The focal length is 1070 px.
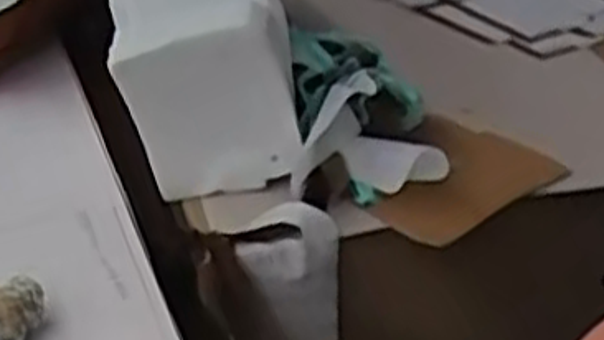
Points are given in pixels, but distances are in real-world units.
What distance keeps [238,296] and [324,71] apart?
19.1 centimetres

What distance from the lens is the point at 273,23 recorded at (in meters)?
0.747

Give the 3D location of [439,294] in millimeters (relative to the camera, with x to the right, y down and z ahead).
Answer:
(93, 84, 731)

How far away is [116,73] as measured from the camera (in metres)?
0.688

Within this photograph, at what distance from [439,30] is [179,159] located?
0.355 m

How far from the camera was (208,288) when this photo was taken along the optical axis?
715 mm

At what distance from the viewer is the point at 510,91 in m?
0.930

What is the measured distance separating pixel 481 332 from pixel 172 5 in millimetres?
323

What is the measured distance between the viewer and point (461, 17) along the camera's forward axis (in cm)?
103.4

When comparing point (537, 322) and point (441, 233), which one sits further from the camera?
point (537, 322)

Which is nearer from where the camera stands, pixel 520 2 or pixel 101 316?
pixel 101 316

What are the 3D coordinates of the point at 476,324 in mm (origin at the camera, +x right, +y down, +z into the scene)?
(121, 107, 758)

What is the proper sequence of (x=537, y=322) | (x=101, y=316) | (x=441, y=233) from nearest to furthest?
(x=101, y=316), (x=441, y=233), (x=537, y=322)

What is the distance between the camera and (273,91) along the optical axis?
759 mm

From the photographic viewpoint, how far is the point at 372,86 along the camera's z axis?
765mm

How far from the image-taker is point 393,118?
2.574 ft

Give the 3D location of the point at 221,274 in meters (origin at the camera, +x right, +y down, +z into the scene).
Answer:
(-0.053, 0.069, 0.713)

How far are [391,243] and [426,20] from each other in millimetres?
375

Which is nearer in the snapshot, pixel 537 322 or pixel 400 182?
pixel 400 182

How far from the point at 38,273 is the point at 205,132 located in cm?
16.4

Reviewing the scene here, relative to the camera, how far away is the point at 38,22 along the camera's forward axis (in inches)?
36.53

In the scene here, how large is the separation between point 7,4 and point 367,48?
18.18 inches

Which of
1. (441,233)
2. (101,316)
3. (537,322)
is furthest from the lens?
(537,322)
